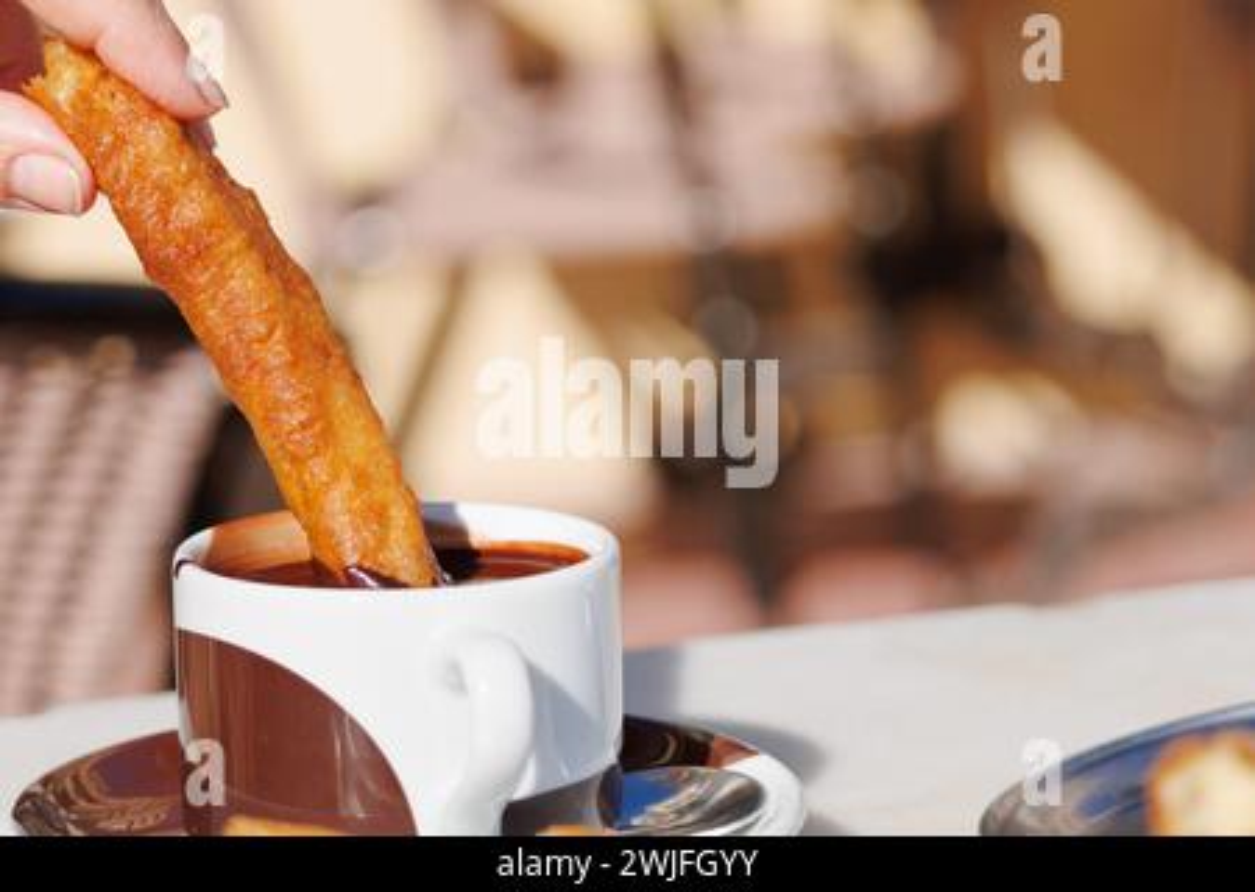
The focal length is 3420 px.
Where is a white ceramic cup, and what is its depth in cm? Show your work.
Pixel: (419, 662)
Edge pixels: (179, 634), (620, 684)
Apparent size = √((620 - 179)² + (684 - 634)²) = 444 px
Real size ≈ 8.0 cm
Depth = focal length · real size / apparent size = 3420 · 8.0 / 444 = 61.6 cm
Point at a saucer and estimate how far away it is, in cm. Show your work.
Pixel: (154, 784)
Edge pixels: (20, 795), (790, 773)
Apparent size = √((790 - 20)² + (795 - 773)²) = 770 px
Real size ≈ 15.2 cm
Depth = focal length · real size / apparent size = 3420 · 15.2 / 770 = 67.5 cm
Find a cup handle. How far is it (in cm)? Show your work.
Pixel: (489, 731)
Edge pixels: (481, 834), (495, 634)
Apparent size = √((495 - 481)² + (834 - 634)²) = 200 px
Real size ≈ 3.5 cm
Depth = focal length · real size / apparent size = 3420 · 3.5 / 200 = 59.9 cm
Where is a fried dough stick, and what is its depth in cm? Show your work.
Pixel: (246, 319)
Edge pixels: (57, 40), (414, 581)
Apparent size = √((414 - 57)² + (581 - 40)²) = 648 px
Real size ≈ 11.8 cm
Depth = focal length · real size / apparent size = 3420 · 11.8 / 648 = 62.3 cm
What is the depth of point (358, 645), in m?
0.62
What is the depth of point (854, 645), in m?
0.82
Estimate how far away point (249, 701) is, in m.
0.62
